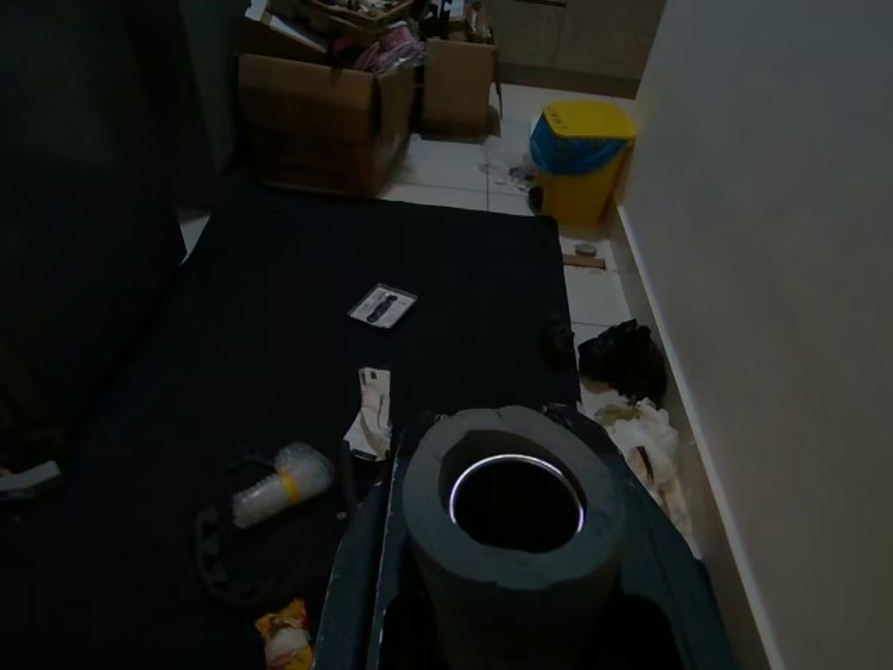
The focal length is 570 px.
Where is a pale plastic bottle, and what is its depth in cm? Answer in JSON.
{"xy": [304, 473], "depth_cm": 88.0}
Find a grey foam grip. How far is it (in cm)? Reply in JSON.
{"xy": [512, 607], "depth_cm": 6.1}
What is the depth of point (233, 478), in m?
0.915
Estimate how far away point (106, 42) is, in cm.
92.7
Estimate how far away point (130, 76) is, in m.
0.995
